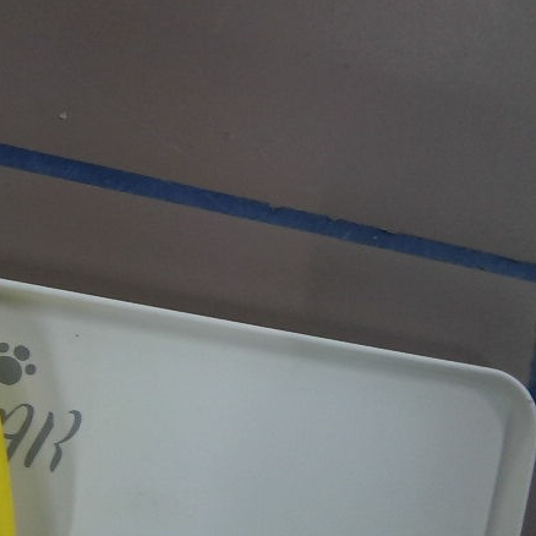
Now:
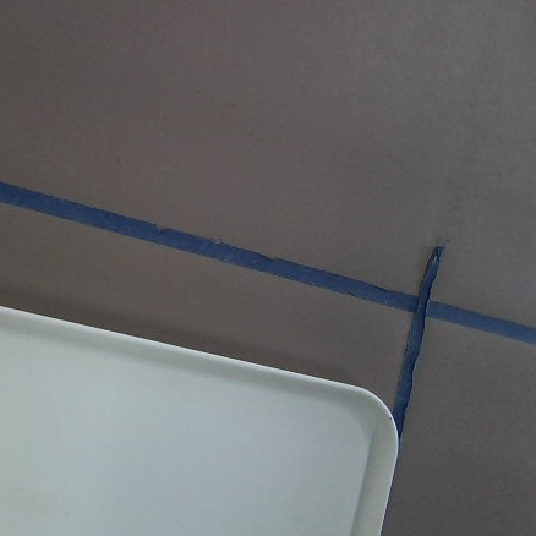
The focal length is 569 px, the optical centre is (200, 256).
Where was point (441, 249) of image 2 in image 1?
out of view
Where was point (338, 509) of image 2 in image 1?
[475, 501]
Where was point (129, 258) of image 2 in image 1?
[241, 242]
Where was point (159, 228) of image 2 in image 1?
[272, 207]
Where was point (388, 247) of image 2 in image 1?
[517, 215]
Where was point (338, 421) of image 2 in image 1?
[471, 407]
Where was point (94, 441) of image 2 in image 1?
[216, 438]
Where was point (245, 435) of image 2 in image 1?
[373, 425]
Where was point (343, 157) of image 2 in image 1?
[465, 117]
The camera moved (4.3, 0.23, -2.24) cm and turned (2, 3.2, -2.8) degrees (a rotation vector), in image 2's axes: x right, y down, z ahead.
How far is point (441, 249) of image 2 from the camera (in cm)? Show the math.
Same point in image 1: out of view, so can't triangulate
Estimated depth ≈ 34.8 cm
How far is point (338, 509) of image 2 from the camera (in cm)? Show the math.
Same point in image 1: (475, 501)
Lens distortion: small
With the camera's turn undone = (475, 501) rotated by (-2, -3.2, 2.8) degrees = (428, 531)
Parallax in x = 428 - 338 = 90 px
Pixels from centre = 428 - 200 = 228 px
Depth = (focal length · move right - pixels from centre · move ahead) / parallax = (569 · 4.3 - 228 · (-2.24)) / 90 = (2446.7 - (-510.72)) / 90 = 2957.42 / 90 = 32.9 cm
